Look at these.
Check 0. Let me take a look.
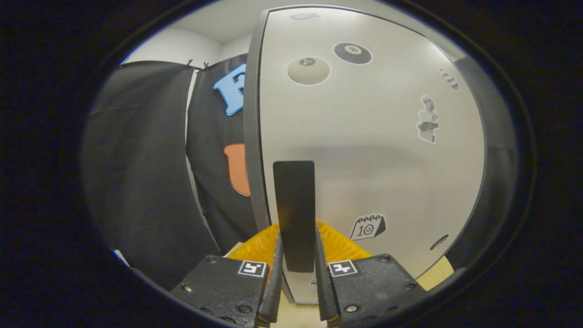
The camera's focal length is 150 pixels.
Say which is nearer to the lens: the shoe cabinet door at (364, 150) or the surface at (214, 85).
The shoe cabinet door at (364, 150) is the nearer one.
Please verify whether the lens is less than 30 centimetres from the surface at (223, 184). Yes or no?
No
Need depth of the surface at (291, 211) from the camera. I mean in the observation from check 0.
11.6 centimetres.
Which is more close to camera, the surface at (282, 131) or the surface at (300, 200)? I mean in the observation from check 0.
That would be the surface at (300, 200).
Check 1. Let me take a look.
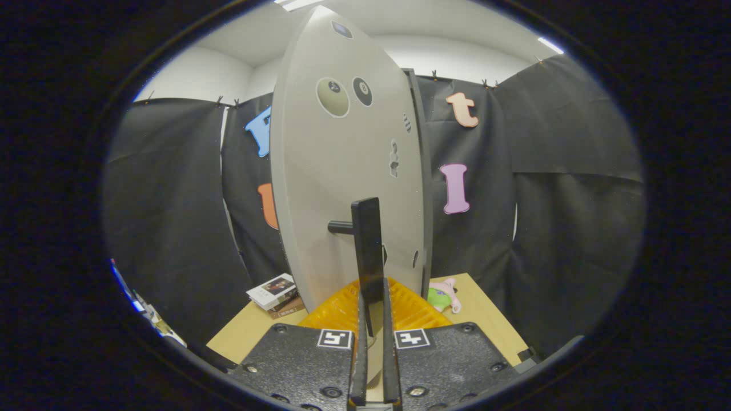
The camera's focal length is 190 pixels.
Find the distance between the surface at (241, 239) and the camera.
Maybe 92.4 centimetres.
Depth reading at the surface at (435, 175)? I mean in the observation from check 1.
Its depth is about 80.0 centimetres.
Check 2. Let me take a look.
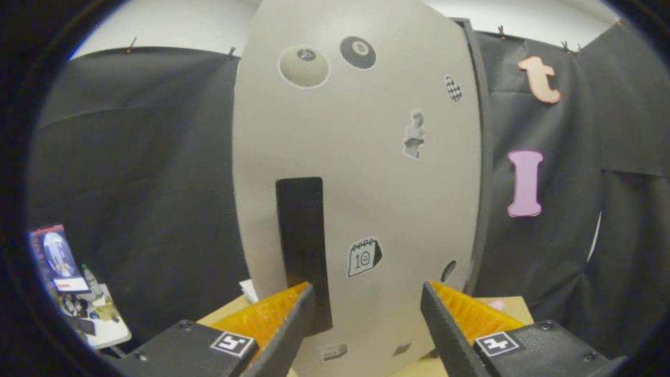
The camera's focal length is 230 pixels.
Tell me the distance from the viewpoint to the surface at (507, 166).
77.8 centimetres or so.
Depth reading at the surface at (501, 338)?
Estimated at 5.6 centimetres.
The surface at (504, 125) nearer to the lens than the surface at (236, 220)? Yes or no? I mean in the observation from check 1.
Yes
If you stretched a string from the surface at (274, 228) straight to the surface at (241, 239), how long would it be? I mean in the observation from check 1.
It comes to 27.3 centimetres.
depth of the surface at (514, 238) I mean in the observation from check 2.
I'd say 77.4 centimetres.
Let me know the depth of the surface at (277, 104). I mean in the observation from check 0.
14.0 centimetres or so.
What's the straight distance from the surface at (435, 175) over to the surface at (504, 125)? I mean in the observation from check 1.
~58.6 centimetres
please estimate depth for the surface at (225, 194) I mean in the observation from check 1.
Roughly 87.5 centimetres.
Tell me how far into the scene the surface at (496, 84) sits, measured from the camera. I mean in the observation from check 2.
Somewhere near 74.9 centimetres.
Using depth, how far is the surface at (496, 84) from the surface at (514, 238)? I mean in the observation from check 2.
About 79.6 centimetres, straight-line.
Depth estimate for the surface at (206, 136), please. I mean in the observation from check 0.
75.6 centimetres from the camera.
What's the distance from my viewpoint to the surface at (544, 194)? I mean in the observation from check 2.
It's about 69.6 centimetres away.
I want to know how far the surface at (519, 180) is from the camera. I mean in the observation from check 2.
About 75.4 centimetres from the camera.
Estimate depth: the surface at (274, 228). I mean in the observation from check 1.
Roughly 91.6 centimetres.
